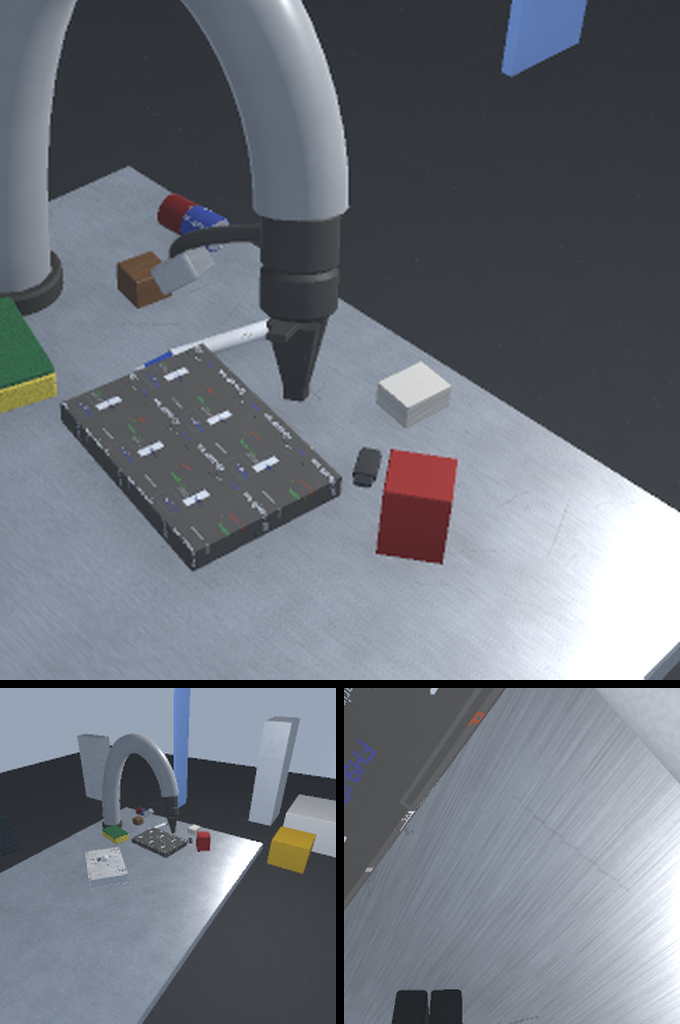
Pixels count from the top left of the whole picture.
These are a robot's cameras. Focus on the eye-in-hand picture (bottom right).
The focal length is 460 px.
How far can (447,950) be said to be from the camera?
0.11 metres

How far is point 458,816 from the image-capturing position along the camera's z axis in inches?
3.43

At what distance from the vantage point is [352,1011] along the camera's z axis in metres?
0.14

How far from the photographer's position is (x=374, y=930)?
114mm

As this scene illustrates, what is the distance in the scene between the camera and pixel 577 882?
0.09m

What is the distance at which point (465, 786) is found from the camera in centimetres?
8.3
